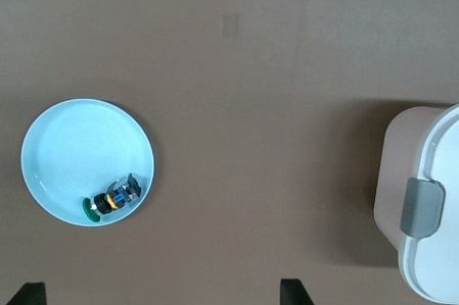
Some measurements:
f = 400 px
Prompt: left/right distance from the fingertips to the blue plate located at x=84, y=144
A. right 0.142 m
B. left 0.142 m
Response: B

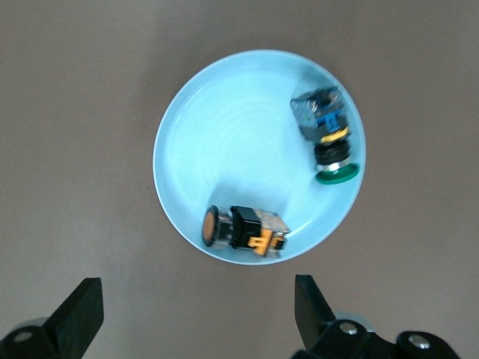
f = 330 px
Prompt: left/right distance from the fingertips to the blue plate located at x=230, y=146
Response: Right 0.019 m

